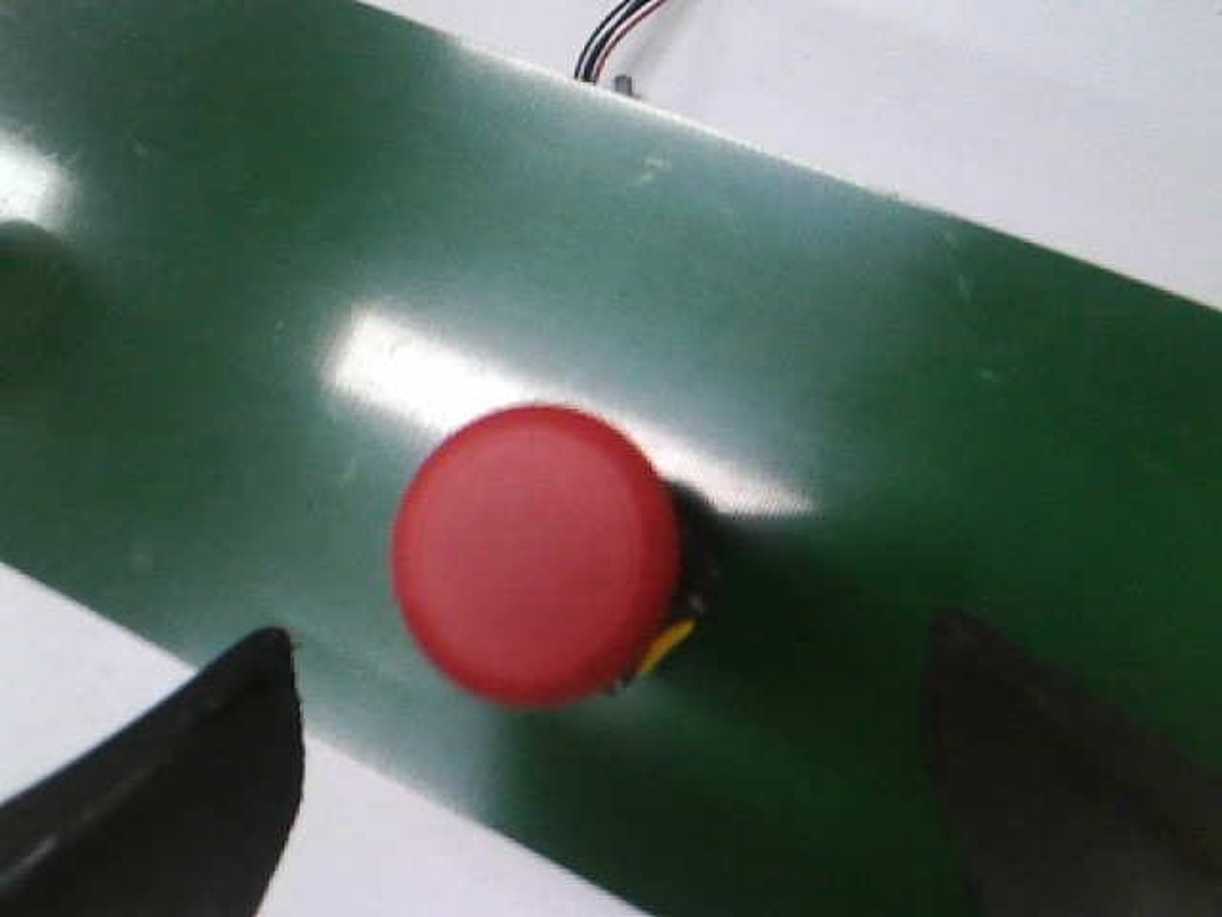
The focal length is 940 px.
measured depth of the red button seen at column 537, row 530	10.7 centimeters.
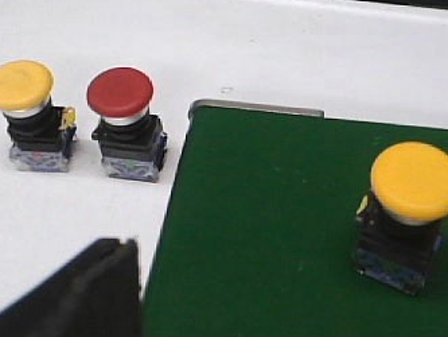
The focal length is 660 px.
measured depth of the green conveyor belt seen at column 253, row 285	32.1 centimeters.
